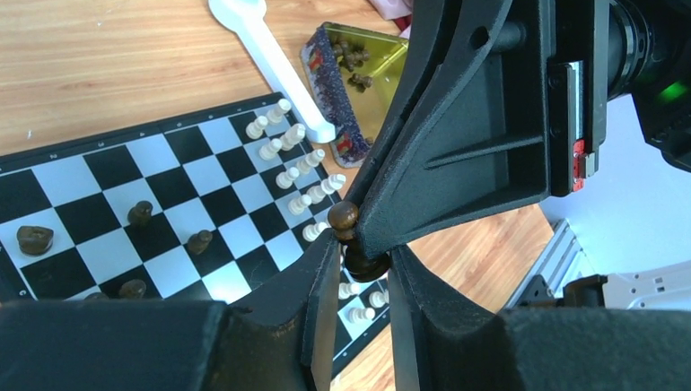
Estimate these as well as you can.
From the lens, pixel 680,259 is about 68.6 centimeters away.
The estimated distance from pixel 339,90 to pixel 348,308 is 24.2 centimeters.
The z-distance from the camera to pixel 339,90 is 44.6 centimeters.
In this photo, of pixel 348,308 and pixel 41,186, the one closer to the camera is pixel 41,186.
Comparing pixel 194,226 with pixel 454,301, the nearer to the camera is pixel 454,301.
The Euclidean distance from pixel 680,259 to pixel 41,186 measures 94.4 centimeters.
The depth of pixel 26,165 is 28.1 centimeters.
